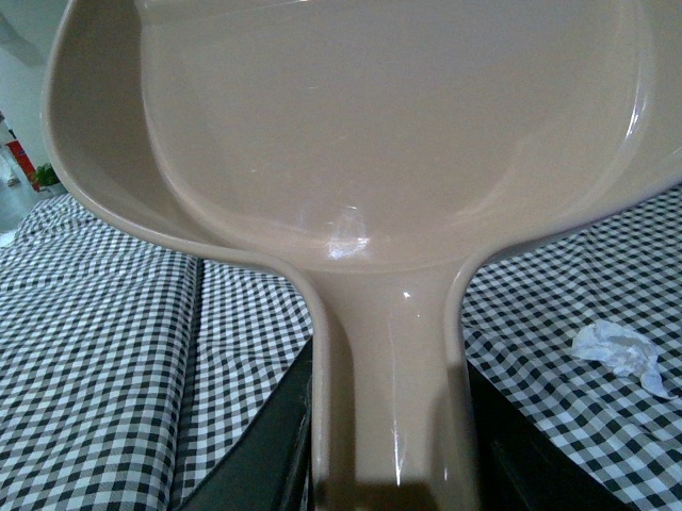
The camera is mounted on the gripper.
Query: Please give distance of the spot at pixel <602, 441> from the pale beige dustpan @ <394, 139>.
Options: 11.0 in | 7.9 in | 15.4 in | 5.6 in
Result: 15.4 in
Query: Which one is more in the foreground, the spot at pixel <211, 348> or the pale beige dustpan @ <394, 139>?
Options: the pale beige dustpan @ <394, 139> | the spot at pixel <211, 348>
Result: the pale beige dustpan @ <394, 139>
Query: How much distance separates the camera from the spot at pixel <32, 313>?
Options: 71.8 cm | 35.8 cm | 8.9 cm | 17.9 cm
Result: 71.8 cm
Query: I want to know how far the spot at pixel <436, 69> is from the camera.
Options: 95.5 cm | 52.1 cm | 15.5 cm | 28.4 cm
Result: 15.5 cm
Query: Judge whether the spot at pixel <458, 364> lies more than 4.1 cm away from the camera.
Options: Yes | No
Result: Yes
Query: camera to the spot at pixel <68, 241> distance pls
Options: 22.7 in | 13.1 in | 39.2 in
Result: 39.2 in
